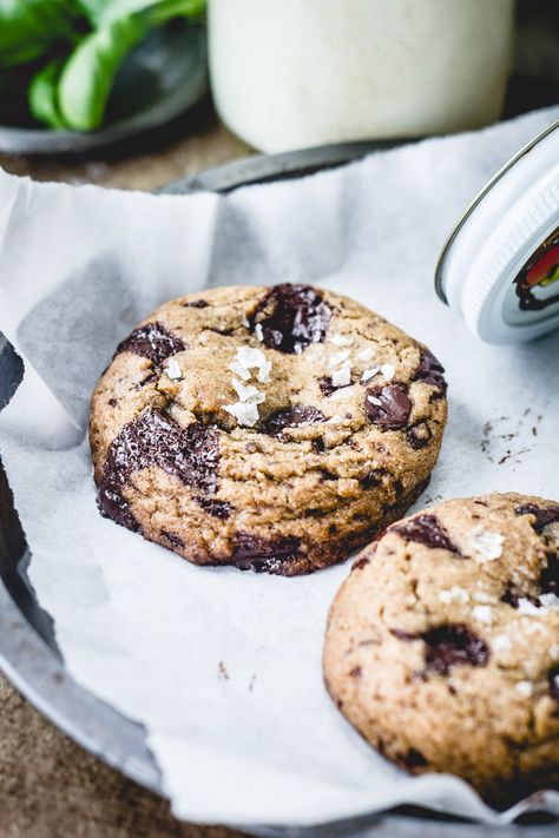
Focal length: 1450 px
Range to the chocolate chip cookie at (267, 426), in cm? 35.6cm
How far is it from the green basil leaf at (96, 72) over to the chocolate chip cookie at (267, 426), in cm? 15.6cm
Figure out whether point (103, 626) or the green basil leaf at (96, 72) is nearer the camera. Point (103, 626)
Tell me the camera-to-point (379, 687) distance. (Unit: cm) 30.6cm
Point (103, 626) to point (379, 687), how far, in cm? 6.6cm
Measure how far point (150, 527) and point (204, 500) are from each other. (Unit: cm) 1.5cm
